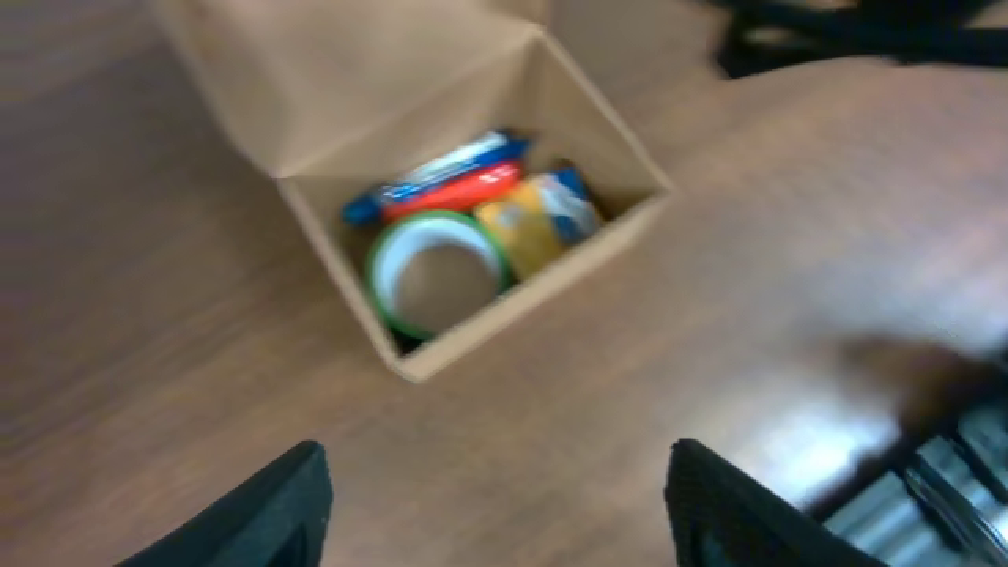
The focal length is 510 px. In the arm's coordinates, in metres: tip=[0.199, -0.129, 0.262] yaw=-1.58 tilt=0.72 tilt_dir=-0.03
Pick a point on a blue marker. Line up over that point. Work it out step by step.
Blue marker: at (495, 148)
Going straight down, the gripper lands at: (495, 435)
Offset right in the image ≈ -0.003 m
Offset up in the image ≈ 0.210 m
Image right, in the arm's axes = (cos(yaw), sin(yaw)) = (cos(-1.58), sin(-1.58)) = (-0.009, -1.000)
Image up, in the arm's axes = (-sin(yaw), cos(yaw)) = (1.000, -0.009)
Move = offset right × image right + offset up × image up = -0.003 × (-0.009, -1.000) + 0.210 × (1.000, -0.009) = (0.210, 0.001) m
Target = tip + move = (0.199, -0.129) + (0.210, 0.001) = (0.409, -0.128) m
Distance to move = √(0.210² + 0.001²) = 0.210 m
Lined up already (within 0.02 m)? 0.210 ≥ 0.02, so no
